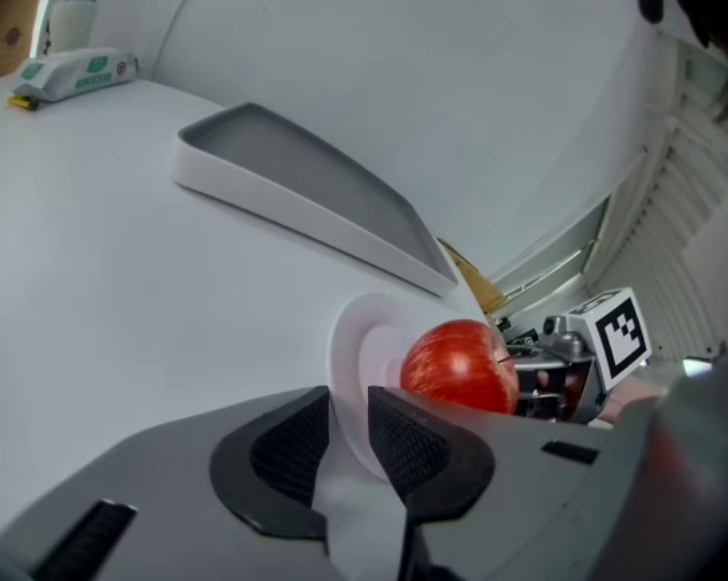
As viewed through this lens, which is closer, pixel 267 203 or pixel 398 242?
pixel 267 203

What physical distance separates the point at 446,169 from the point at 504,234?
2.225ft

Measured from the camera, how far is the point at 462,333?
11.3 cm

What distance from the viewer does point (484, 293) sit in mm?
1552

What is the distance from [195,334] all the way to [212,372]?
0.069 feet

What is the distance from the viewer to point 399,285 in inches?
10.03

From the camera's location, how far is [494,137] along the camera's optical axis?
533 mm

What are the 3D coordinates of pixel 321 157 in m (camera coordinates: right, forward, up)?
(-0.066, 0.295, 0.221)

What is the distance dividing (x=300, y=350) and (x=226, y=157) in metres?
0.190

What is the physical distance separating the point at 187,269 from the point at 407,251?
27.9 centimetres

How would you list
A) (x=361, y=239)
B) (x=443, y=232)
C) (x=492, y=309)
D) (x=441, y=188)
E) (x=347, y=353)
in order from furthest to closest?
(x=492, y=309), (x=443, y=232), (x=441, y=188), (x=361, y=239), (x=347, y=353)

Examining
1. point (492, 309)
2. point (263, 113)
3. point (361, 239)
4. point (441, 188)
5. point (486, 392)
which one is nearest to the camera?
point (486, 392)

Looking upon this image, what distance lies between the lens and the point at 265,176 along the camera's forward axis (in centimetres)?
17.3

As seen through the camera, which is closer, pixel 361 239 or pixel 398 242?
pixel 361 239

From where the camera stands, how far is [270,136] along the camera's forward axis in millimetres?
227

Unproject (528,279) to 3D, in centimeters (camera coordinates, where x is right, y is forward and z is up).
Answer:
(227.1, 242.1, 15.1)

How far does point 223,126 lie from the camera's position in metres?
0.162

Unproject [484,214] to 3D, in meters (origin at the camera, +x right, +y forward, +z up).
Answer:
(0.563, 0.852, 0.354)

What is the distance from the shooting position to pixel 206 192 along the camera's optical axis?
0.399ft

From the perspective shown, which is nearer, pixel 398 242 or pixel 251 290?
pixel 251 290

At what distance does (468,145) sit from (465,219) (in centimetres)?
35.5

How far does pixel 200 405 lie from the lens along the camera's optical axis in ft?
0.211

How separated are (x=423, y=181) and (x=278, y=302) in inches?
27.24
